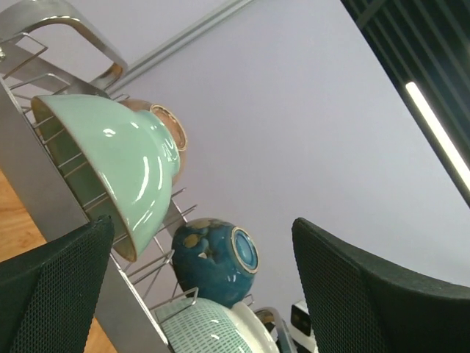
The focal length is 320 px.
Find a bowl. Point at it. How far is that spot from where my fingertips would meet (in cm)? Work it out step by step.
Where the fingertips would meet: pixel (200, 219), depth ≈ 14.9 cm
Bowl: pixel (109, 143), depth ≈ 17.0 cm
Ahead = object depth - fingertip depth = 17.0 - 14.9 = 2.1 cm
Right of the fingertips ≈ -4.9 cm
Down from the fingertips ≈ -3.8 cm
Total distance = sqrt(ahead^2 + right^2 + down^2) = sqrt(2.1^2 + (-4.9)^2 + (-3.8)^2) = 6.5 cm
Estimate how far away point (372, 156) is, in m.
0.813
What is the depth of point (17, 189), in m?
0.193
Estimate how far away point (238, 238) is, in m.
0.388
